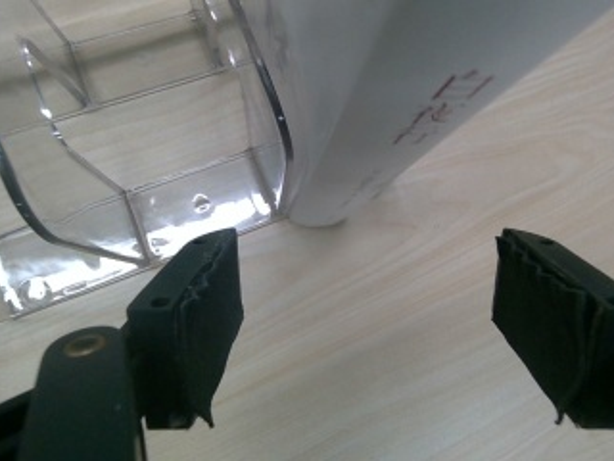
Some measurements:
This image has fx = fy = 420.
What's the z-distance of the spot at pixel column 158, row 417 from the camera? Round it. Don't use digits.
Seven centimetres
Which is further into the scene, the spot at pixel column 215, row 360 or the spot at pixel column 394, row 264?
The spot at pixel column 394, row 264
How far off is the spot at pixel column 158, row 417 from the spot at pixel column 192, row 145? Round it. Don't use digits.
Twenty centimetres
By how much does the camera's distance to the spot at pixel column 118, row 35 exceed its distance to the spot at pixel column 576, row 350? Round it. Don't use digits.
Nineteen centimetres
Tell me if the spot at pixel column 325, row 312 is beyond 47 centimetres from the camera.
Nope
